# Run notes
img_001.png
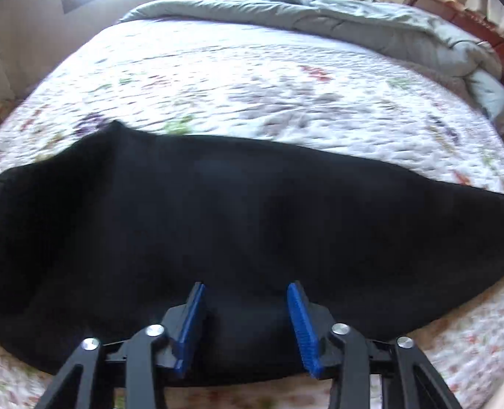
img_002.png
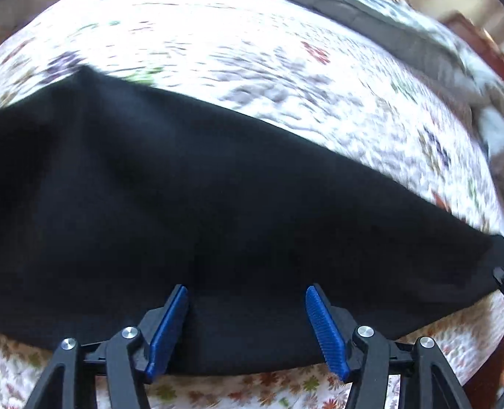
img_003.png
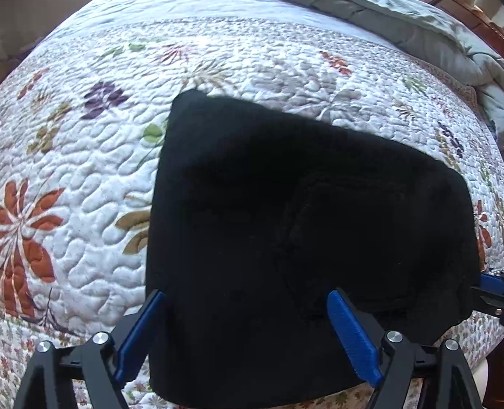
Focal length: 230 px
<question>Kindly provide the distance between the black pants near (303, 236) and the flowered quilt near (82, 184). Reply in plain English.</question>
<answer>Approximately 19.6 cm.</answer>
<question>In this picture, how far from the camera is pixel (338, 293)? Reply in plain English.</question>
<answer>Pixel (338, 293) sits about 10.2 cm away.</answer>
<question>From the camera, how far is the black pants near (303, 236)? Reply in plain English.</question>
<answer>That's 13.0 cm.</answer>
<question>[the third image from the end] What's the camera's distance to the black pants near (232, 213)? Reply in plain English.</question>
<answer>I'd estimate 15.5 cm.</answer>
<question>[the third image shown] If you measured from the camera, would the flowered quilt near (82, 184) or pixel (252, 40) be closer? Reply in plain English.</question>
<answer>That would be the flowered quilt near (82, 184).</answer>
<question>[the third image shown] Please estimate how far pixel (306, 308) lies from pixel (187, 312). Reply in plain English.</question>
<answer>Roughly 6.7 cm.</answer>
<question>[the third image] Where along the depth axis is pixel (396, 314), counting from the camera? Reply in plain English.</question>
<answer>About 12.9 cm.</answer>
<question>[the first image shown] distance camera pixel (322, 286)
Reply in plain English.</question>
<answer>Roughly 14.0 cm from the viewpoint.</answer>
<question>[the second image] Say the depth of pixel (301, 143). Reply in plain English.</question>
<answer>Its depth is about 16.2 cm.</answer>
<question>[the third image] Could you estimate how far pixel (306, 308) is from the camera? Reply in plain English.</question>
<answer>That's 11.9 cm.</answer>
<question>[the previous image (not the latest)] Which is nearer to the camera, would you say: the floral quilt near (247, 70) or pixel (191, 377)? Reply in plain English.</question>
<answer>Pixel (191, 377) is closer.</answer>
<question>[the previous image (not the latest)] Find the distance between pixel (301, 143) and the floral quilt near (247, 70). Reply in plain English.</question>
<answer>Straight line: 13.0 cm.</answer>
